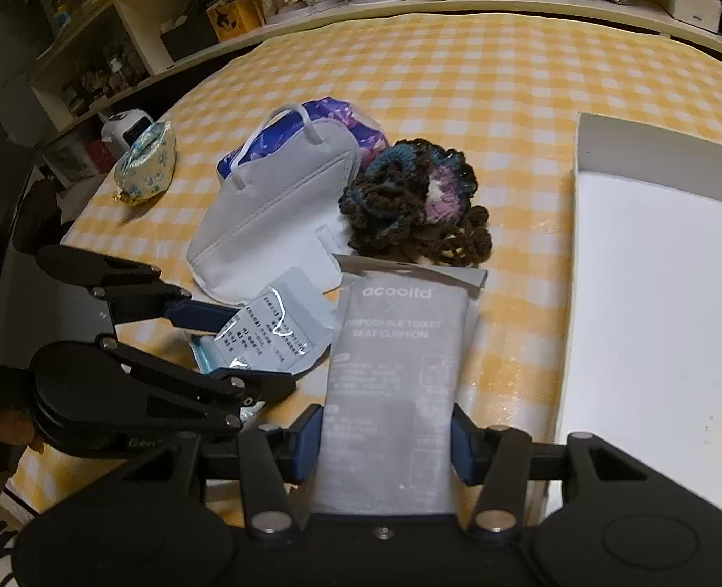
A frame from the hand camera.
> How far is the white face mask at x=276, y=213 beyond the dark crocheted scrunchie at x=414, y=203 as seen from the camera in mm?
Approx. 43 millimetres
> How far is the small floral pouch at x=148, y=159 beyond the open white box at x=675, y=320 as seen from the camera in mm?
Approx. 165 millimetres
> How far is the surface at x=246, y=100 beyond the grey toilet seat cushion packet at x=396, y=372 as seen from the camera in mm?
Approx. 302 millimetres
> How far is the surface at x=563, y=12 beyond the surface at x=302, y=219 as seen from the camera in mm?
Approx. 130 millimetres
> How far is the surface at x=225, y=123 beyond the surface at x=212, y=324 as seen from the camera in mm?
Approx. 192 millimetres
